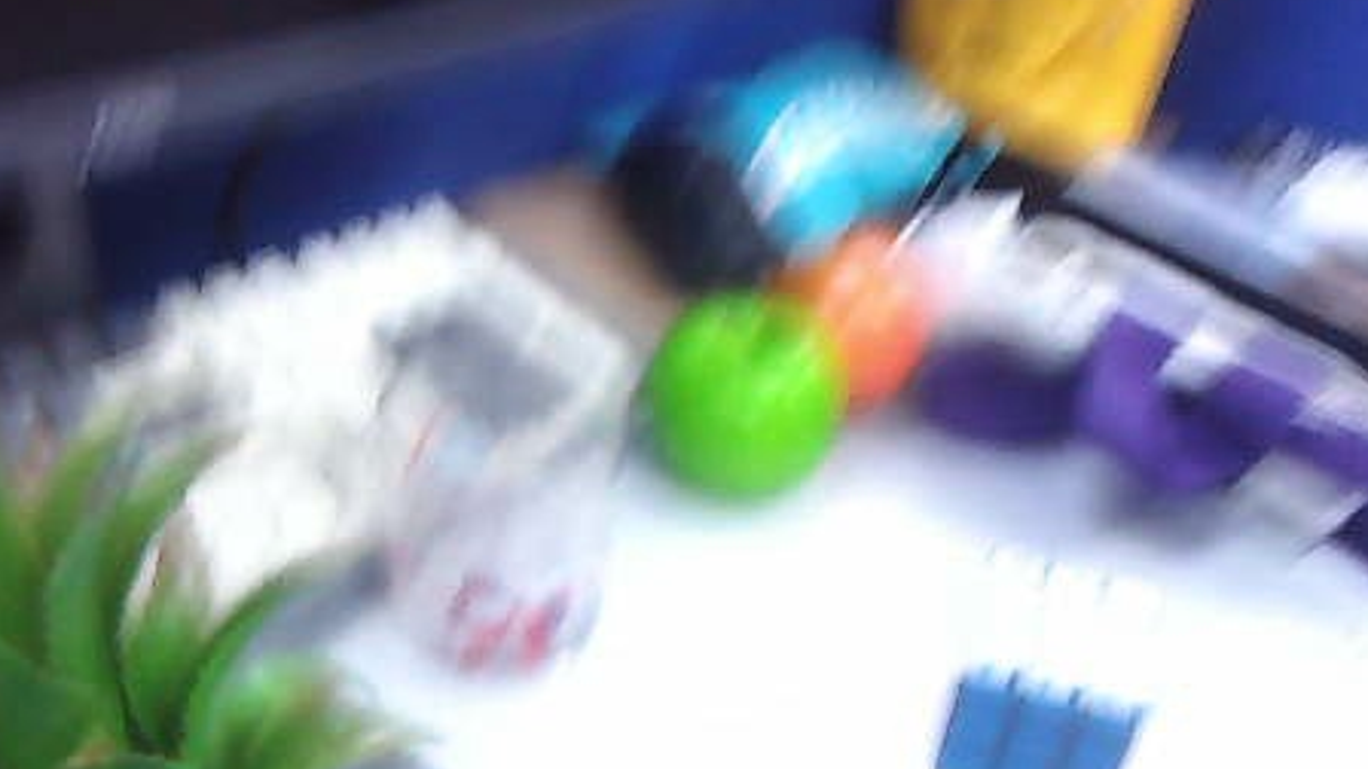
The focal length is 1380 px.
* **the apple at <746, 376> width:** 0.078 m.
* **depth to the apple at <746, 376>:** 0.518 m.
